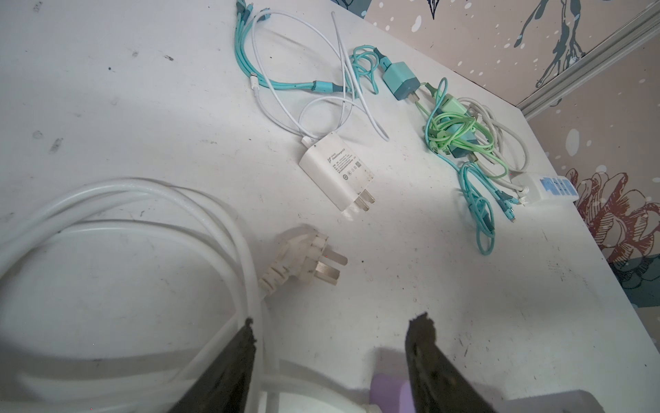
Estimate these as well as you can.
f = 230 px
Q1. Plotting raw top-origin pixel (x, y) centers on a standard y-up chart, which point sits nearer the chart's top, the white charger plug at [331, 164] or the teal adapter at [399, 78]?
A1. the white charger plug

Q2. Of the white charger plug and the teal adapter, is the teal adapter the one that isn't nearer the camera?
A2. yes

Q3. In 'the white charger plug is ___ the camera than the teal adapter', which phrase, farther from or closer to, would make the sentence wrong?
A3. farther from

